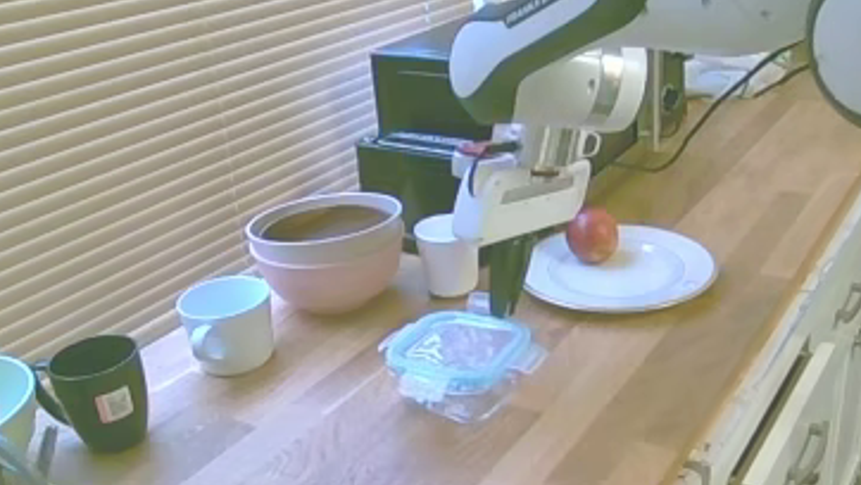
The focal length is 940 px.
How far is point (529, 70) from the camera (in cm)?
72.4
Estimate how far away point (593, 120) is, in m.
0.814
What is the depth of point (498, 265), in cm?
98.1
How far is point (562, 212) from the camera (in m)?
1.004
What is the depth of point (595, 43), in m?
0.673
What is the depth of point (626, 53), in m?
0.800
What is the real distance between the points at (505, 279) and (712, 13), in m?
0.430
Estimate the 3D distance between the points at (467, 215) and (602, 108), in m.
0.167
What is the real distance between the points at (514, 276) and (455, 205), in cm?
12.8
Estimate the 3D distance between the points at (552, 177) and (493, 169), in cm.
8.1
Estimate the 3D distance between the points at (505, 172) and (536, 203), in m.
0.077
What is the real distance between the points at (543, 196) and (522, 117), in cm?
17.8
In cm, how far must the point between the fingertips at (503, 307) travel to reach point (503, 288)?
2.9
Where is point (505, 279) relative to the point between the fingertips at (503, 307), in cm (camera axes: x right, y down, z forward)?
0.2, -3.0, -2.9
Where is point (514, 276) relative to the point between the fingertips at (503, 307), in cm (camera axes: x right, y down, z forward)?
1.2, -3.3, -2.6
